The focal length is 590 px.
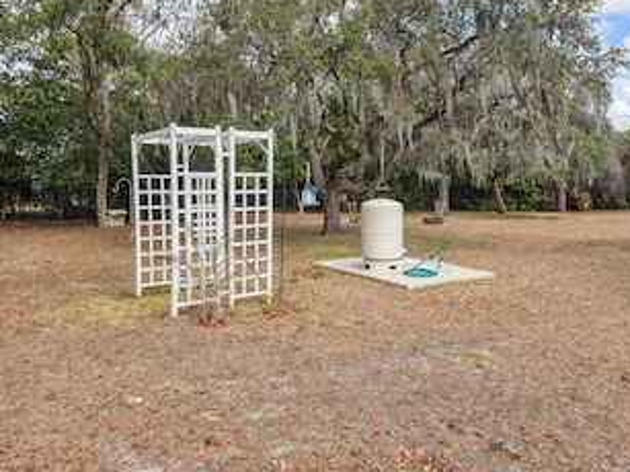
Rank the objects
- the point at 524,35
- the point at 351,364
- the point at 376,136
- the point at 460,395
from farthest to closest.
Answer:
the point at 376,136, the point at 524,35, the point at 351,364, the point at 460,395

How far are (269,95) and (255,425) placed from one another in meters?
6.60

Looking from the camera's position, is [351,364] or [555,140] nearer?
[351,364]

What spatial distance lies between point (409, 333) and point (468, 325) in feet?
1.79

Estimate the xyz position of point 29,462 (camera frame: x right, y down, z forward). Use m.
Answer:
(-1.14, 0.90, 2.46)

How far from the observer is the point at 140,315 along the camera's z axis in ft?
16.8

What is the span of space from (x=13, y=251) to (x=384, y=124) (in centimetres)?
616

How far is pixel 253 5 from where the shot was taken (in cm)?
817

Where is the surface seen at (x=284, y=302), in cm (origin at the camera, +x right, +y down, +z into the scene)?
(-28, 60, 553)

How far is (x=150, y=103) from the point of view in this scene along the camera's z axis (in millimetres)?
11543

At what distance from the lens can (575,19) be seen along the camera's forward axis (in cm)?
806

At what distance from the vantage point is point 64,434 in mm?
2733

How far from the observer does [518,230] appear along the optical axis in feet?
42.6

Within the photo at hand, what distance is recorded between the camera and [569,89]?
896 centimetres

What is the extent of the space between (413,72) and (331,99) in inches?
53.6

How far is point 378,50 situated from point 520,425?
6.70 m

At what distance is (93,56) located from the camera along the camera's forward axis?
11462mm

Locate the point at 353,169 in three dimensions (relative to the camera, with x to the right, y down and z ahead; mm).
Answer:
(710, -1210, 10343)

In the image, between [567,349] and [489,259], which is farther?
[489,259]

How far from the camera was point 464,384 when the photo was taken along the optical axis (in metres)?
3.33

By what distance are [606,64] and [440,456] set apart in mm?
8142

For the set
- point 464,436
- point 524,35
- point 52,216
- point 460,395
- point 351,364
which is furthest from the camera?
point 52,216
